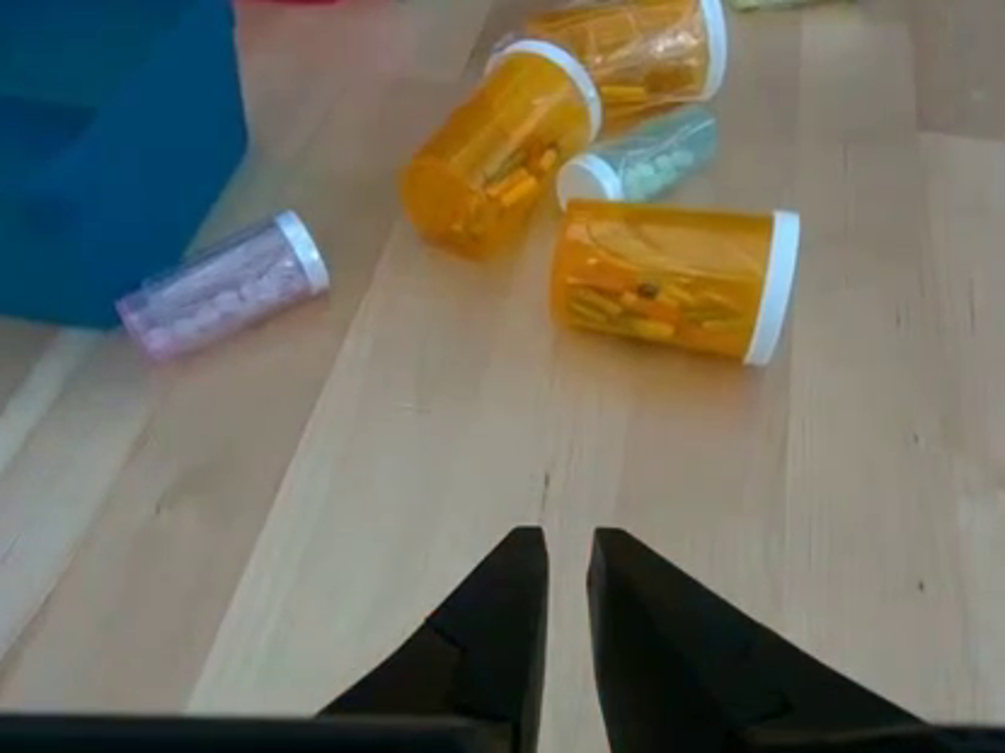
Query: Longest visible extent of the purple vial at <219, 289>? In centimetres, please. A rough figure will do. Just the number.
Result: 6
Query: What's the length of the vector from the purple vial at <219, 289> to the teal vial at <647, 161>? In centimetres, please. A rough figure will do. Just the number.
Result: 15
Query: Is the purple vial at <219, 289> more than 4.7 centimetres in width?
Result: No
